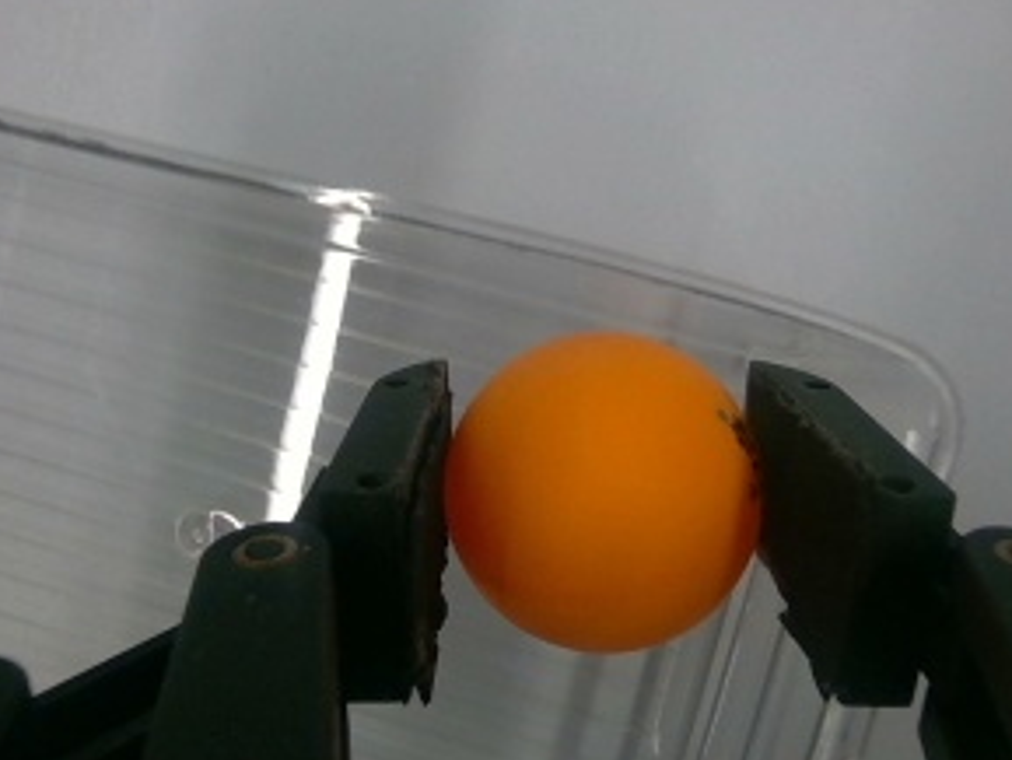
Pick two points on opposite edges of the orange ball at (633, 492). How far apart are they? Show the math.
Physical size ≈ 3.3 cm
Edges: (446, 492), (758, 492)
Apparent size = 758 - 446 = 312 px
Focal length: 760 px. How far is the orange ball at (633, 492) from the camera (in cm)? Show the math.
Distance from the camera = focal length · physical size / apparent size = 760 · 3.3 / 312 = 8.0 cm
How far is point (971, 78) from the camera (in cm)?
16.7
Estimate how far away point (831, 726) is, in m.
0.180
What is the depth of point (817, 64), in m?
0.170
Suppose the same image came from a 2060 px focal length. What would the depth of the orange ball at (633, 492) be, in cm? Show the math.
Distance from the camera = focal length · physical size / apparent size = 2060 · 3.3 / 312 = 21.8 cm
